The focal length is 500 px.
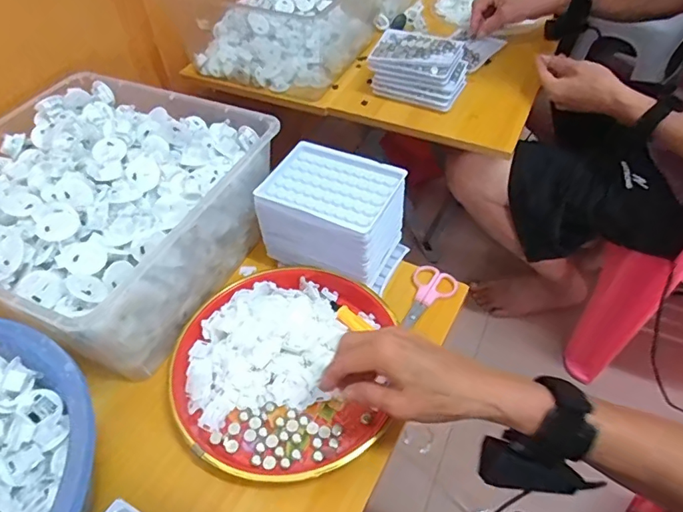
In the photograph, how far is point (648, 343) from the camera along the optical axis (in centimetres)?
103.5

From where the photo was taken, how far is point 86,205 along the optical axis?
0.455m

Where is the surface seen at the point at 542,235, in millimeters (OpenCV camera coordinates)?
(344, -36, 850)

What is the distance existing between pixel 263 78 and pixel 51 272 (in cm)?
52.8

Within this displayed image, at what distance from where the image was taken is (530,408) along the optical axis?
34.0 cm

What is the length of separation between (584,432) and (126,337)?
369 millimetres

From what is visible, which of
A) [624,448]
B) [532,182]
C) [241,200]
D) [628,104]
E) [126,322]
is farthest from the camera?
[532,182]

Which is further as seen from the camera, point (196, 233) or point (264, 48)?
point (264, 48)

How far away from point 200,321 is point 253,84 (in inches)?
19.23

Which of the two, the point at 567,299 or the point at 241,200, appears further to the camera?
the point at 567,299

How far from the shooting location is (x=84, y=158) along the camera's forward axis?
1.637 ft

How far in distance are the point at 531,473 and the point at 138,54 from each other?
2.816ft

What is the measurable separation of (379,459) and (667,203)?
0.601 metres

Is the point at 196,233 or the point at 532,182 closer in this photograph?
the point at 196,233

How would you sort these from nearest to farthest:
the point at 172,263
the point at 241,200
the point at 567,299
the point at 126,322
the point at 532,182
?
1. the point at 126,322
2. the point at 172,263
3. the point at 241,200
4. the point at 532,182
5. the point at 567,299

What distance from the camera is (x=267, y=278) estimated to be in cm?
54.3

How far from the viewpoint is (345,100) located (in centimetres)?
80.0

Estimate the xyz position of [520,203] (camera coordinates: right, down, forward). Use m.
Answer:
(0.293, -0.086, 0.813)

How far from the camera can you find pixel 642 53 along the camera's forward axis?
1475 mm

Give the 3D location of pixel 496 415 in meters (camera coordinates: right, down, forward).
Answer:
(0.107, 0.110, 0.341)

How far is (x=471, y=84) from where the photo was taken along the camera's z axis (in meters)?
0.823

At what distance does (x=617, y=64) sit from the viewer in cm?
162.8

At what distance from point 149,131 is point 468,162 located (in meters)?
0.498
